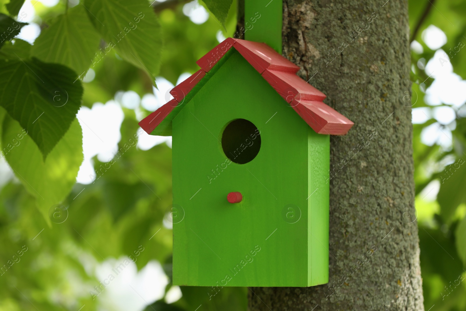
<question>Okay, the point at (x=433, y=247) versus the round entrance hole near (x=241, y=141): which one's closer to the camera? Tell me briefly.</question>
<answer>The round entrance hole near (x=241, y=141), it seems.</answer>
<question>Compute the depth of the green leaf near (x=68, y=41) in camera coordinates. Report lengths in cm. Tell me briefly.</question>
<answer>53.2 centimeters or so.</answer>
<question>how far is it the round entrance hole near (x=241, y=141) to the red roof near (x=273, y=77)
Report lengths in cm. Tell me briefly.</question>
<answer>Around 11.9 centimeters, point to point.</answer>
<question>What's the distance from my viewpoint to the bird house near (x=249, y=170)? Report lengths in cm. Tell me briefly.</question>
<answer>Roughly 49.2 centimeters.</answer>
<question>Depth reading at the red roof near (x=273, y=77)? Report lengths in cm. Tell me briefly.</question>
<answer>Estimated at 47.0 centimeters.</answer>
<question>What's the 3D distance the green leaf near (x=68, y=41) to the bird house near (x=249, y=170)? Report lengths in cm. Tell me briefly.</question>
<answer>About 19.3 centimeters apart.</answer>
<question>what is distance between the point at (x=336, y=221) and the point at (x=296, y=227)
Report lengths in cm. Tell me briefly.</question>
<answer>I'd say 3.7 centimeters.</answer>
